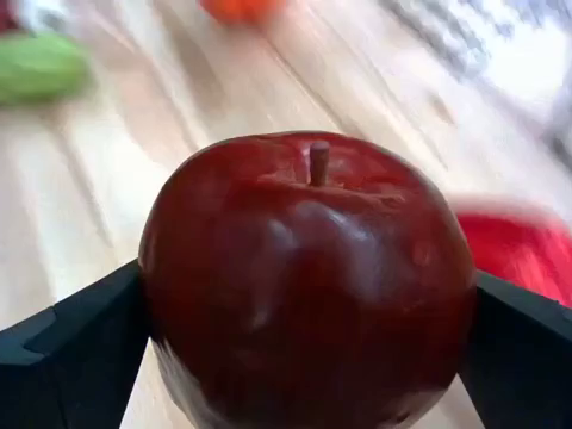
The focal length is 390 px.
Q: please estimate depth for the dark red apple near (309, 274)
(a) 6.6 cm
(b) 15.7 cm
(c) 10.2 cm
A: a
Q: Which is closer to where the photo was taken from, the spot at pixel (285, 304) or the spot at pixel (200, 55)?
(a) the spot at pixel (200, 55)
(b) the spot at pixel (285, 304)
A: b
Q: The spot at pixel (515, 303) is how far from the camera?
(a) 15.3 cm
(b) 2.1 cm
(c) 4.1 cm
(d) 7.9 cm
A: d
